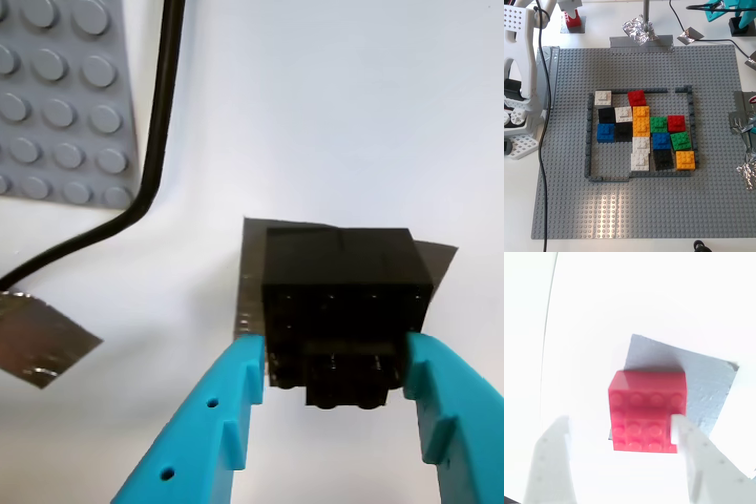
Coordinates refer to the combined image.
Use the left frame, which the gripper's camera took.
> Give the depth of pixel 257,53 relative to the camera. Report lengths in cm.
~7.0 centimeters
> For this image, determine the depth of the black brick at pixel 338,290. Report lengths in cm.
~7.1 centimeters
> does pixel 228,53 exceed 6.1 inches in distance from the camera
Nope
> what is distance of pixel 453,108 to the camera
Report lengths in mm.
~73 millimeters
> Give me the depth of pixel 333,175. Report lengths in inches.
~3.2 inches
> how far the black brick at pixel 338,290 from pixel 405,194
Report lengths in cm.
~2.7 centimeters
